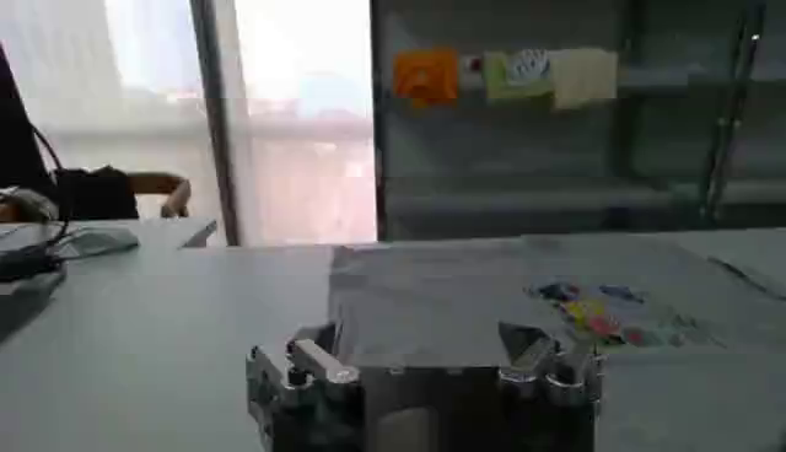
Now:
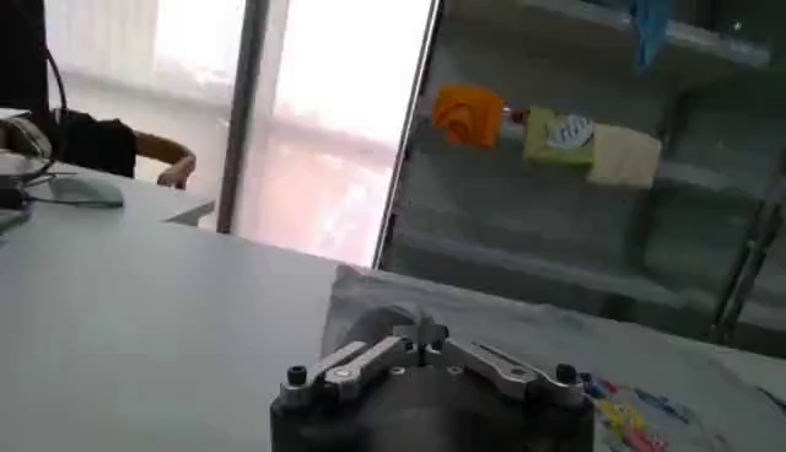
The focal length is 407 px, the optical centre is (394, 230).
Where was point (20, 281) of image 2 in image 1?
[78, 326]
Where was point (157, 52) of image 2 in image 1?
[125, 87]
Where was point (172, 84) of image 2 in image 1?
[147, 118]
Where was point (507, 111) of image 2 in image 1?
[465, 61]
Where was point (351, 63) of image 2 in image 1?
[308, 51]
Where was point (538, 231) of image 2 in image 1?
[525, 166]
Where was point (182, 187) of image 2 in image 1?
[184, 213]
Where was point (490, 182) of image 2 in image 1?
[467, 131]
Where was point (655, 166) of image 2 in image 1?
[614, 77]
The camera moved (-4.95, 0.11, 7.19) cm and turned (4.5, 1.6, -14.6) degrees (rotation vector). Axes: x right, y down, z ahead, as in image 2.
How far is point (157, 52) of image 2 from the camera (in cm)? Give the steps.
Match in image 1: (125, 87)
Lens distortion: small
With the camera's turn undone = (125, 87) rotated by (-4.5, -1.6, 14.6) degrees = (158, 57)
Disparity in y = 57 - 52 = 5 px, too small to triangulate
Depth ≈ 166.0 cm
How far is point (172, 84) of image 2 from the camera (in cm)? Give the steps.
Match in image 1: (147, 118)
Lens distortion: small
With the camera's turn undone = (147, 118) rotated by (-4.5, -1.6, 14.6) degrees = (170, 91)
Disparity in y = 91 - 84 = 7 px, too small to triangulate
Depth ≈ 168.9 cm
